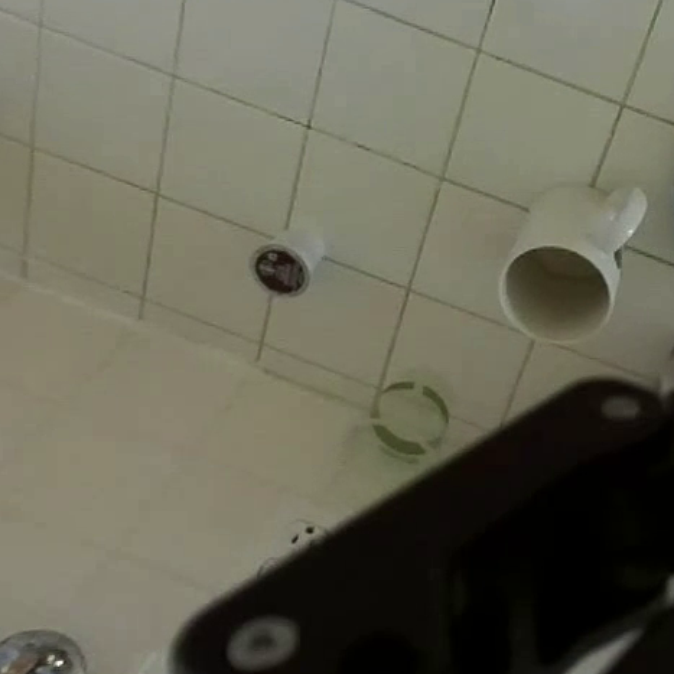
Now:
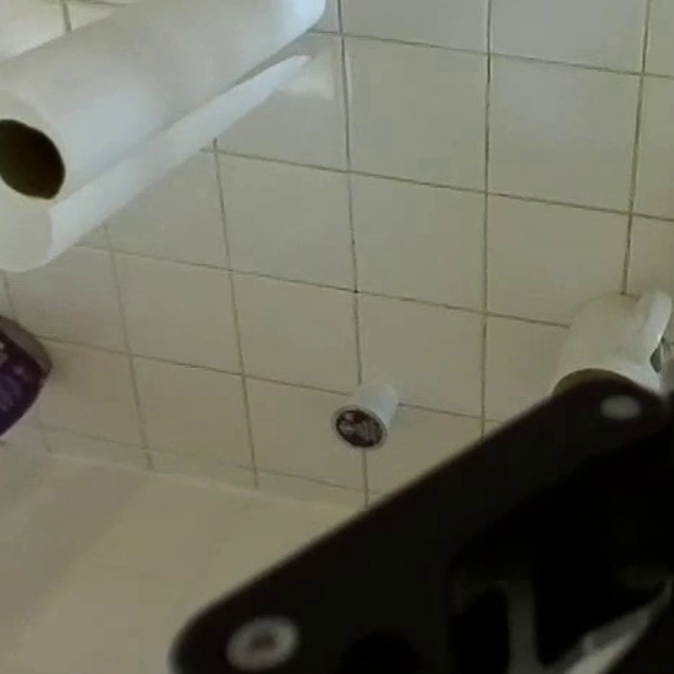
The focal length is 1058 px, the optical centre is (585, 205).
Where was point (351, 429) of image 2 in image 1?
[271, 270]
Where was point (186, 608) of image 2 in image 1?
[48, 425]
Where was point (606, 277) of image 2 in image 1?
[579, 166]
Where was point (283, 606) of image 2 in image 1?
on the gripper
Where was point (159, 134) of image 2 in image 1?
out of view
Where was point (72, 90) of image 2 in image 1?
out of view
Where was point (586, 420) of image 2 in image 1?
on the gripper
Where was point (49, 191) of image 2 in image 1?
out of view
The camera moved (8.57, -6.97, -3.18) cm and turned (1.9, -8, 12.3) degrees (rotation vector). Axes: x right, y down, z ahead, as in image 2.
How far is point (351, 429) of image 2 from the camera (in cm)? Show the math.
In image 1: (271, 270)
Lens distortion: small
Without the rotation = (271, 270) rotated by (-1.9, 8, -12.3) degrees = (448, 351)
Parallax in x = 448 − 351 = 97 px
Pixels from centre = 448 − 585 = -137 px
Depth = (focal length × move right − pixels from centre × move ahead) ÷ parallax = (1058 × 8.57 − (-137) × (-3.18)) ÷ 97 = (9067.06 − 435.66) ÷ 97 = 8631.4 ÷ 97 = 89.0 cm
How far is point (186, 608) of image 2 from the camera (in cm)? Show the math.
In image 1: (48, 425)
Lens distortion: small
Without the rotation = (48, 425) rotated by (-1.9, 8, -12.3) degrees = (276, 538)
Parallax in x = 276 − 186 = 90 px
Pixels from centre = 276 − 585 = -309 px
Depth = (focal length × move right − pixels from centre × move ahead) ÷ parallax = (1058 × 8.57 − (-309) × (-3.18)) ÷ 90 = (9067.06 − 982.62) ÷ 90 = 8084.44 ÷ 90 = 89.8 cm
